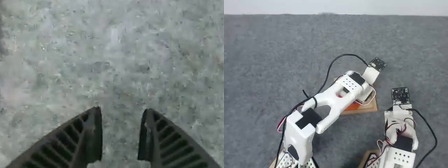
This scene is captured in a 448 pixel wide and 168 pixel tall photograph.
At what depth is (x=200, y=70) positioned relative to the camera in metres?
0.171

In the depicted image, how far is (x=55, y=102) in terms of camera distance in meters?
0.155

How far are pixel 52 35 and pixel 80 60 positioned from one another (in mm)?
18

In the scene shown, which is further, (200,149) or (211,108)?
(211,108)

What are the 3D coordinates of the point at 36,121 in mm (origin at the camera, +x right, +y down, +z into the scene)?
(-33, 16, 151)

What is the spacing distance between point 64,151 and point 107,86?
5.7cm

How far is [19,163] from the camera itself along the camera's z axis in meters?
0.099

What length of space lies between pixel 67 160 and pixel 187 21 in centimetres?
10.2

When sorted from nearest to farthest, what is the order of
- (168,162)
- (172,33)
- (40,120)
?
(168,162)
(40,120)
(172,33)

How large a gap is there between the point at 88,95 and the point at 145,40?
0.131 feet

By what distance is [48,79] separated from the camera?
0.156m

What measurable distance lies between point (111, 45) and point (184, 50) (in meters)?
0.038

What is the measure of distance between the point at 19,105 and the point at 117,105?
0.044m

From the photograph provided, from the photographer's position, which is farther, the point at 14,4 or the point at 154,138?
the point at 14,4

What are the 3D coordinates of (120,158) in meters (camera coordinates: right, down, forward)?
(0.004, 0.033, 0.154)

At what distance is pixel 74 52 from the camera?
161 millimetres

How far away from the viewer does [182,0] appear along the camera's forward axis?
176 millimetres

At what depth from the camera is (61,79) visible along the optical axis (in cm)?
15.7

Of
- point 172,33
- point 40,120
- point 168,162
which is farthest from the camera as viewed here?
point 172,33

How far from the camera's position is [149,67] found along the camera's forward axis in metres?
0.166

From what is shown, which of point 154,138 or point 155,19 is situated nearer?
point 154,138

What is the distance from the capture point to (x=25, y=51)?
157 mm

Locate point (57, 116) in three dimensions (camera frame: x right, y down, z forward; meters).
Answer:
(-0.024, 0.014, 0.153)
